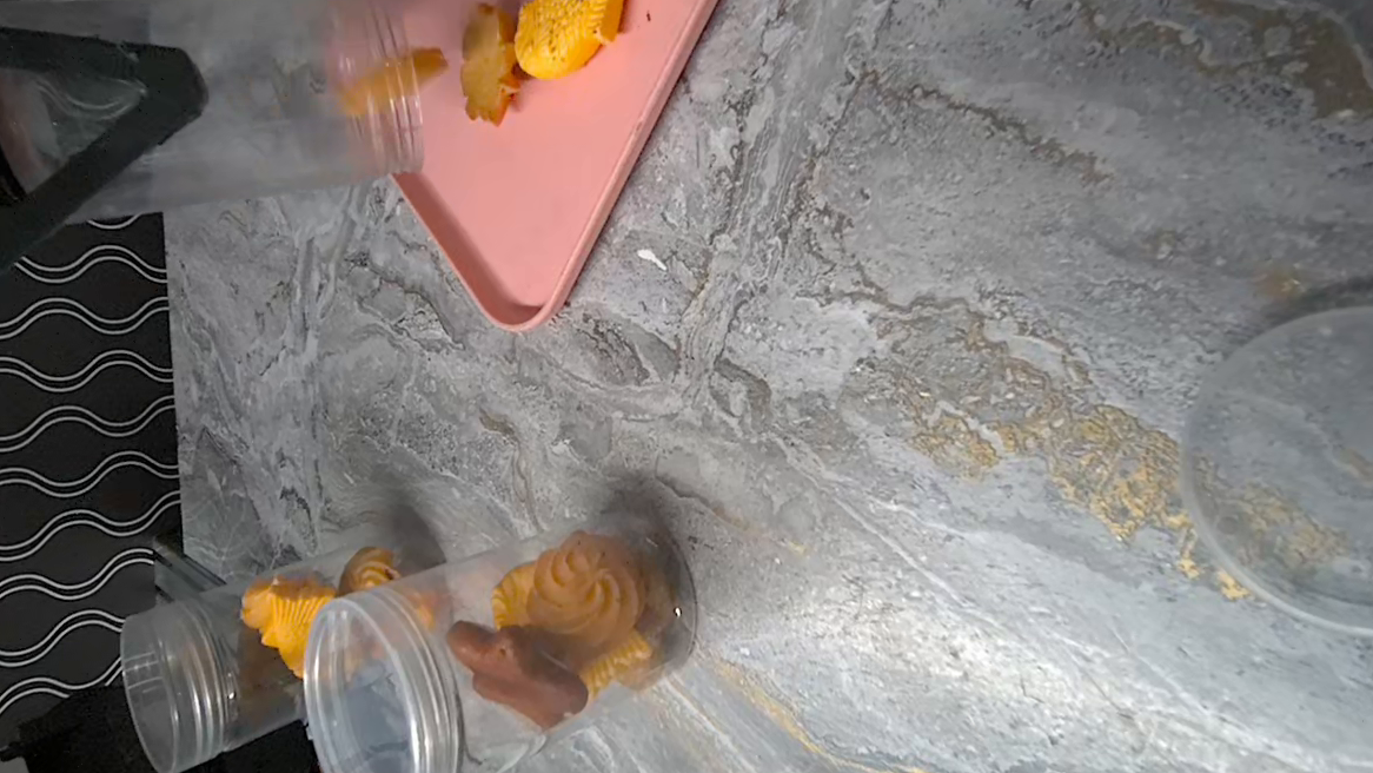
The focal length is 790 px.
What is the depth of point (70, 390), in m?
0.652
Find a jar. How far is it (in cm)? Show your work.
Pixel: (488, 654)
Opposite edges: (443, 565), (546, 744)
Apparent size = √((546 − 443)² + (744 − 565)²) = 207 px
Real size ≈ 6.1 cm
Depth = focal length × real size / apparent size = 790 × 6.1 / 207 = 23.3 cm
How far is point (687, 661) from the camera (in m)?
0.303
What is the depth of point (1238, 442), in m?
0.183
